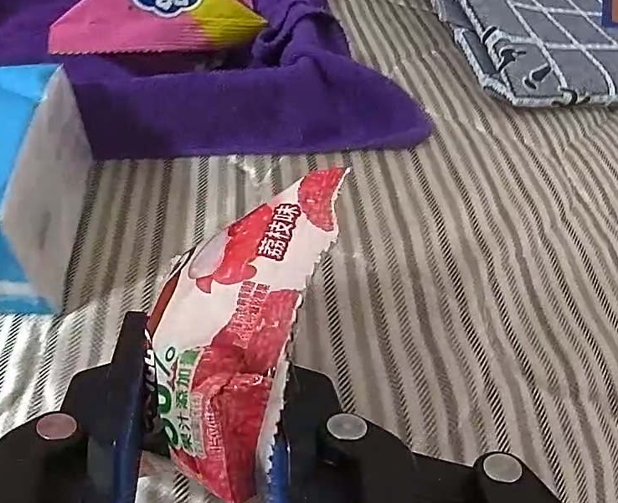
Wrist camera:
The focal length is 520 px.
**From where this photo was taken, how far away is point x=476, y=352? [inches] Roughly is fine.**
7in

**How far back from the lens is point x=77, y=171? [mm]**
186mm

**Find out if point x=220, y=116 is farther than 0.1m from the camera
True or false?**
true

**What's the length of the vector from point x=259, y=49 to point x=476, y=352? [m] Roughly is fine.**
0.16m

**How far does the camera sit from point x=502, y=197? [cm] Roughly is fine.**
21cm

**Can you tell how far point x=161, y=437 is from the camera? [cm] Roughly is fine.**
9cm

